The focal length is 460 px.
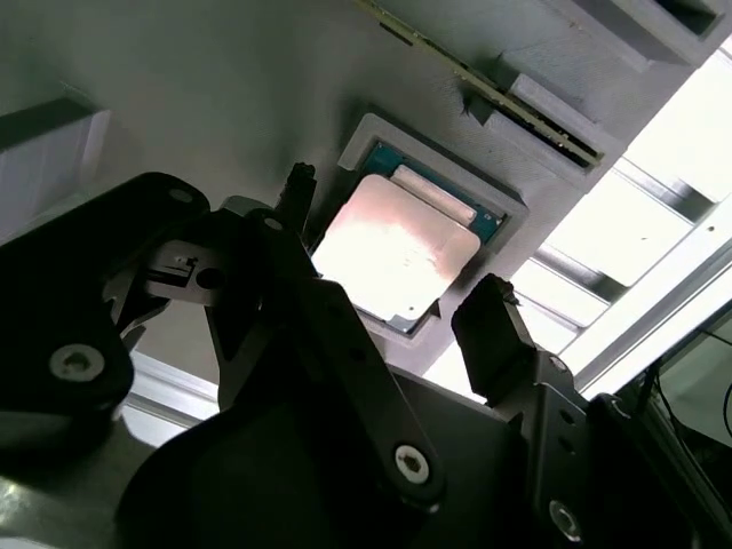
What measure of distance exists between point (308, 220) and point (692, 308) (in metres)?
0.151

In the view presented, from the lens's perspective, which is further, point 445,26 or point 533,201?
point 533,201

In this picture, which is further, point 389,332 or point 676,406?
point 676,406

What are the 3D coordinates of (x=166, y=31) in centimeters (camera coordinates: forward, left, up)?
(12.5, 5.5, 6.7)

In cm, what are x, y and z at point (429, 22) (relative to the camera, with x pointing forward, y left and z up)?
(12.2, -1.8, 6.8)

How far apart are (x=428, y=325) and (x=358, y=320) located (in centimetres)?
7.6

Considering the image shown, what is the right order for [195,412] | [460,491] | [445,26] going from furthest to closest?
[195,412]
[445,26]
[460,491]

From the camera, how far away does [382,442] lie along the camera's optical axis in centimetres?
6.4

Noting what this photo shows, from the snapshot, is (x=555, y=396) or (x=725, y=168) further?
(x=725, y=168)

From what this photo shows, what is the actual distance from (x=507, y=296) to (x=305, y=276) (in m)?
0.069

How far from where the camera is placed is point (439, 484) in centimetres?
6.3

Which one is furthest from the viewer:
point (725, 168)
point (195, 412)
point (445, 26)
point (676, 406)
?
point (676, 406)

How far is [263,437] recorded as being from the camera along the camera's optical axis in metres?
0.065

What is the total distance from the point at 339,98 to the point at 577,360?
0.472 feet

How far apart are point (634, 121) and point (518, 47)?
0.138ft

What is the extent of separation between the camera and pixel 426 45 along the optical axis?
0.363ft

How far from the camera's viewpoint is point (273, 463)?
6.2cm

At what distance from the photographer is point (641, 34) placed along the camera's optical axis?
10.6 centimetres

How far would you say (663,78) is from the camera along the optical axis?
12.6 cm

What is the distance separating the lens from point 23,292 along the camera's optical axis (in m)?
0.066

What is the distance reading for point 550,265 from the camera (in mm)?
168

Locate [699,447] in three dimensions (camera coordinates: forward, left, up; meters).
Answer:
(1.292, -0.966, -0.506)

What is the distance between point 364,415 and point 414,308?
0.289 ft
